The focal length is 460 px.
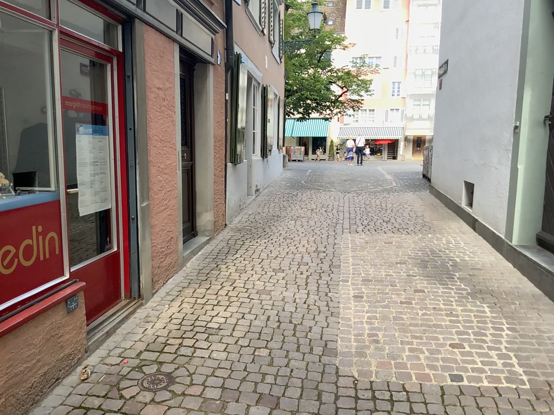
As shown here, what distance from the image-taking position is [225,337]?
10.1ft

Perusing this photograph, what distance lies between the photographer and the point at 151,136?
3.68m

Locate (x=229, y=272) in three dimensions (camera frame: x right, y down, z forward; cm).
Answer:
(-41, 61, 435)

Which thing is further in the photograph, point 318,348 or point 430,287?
point 430,287

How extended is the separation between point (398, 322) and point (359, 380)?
849 mm

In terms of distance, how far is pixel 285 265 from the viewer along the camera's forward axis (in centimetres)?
459

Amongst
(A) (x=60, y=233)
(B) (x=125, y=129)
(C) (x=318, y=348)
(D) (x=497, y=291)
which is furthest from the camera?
(D) (x=497, y=291)

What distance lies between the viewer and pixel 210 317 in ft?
11.0

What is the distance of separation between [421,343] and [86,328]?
6.97 feet

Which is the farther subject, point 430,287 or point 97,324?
point 430,287

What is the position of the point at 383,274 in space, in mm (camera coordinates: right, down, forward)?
(1046, 632, 4352)

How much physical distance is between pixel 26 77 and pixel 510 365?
12.6ft

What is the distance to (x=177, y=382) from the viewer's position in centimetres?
252

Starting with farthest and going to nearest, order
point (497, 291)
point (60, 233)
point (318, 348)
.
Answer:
point (497, 291) → point (318, 348) → point (60, 233)

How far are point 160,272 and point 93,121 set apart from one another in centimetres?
143

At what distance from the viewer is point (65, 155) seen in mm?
2699

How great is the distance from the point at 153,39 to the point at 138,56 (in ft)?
1.08

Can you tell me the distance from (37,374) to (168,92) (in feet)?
8.01

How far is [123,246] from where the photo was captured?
348 centimetres

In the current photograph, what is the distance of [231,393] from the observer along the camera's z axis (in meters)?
2.43

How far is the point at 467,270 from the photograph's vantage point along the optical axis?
177 inches

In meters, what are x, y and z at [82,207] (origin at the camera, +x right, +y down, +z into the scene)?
(-1.21, 0.00, 2.93)

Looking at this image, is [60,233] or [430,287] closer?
[60,233]
